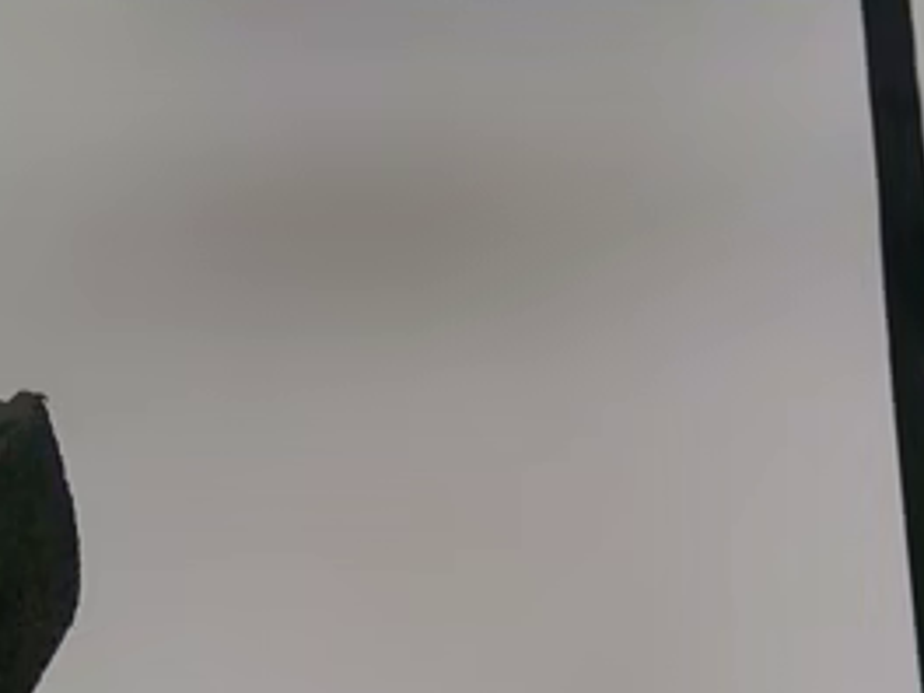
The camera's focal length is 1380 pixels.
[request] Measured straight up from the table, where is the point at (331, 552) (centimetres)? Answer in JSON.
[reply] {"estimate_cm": 0.0}
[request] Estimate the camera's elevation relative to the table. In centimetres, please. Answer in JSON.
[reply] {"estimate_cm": 42.6}
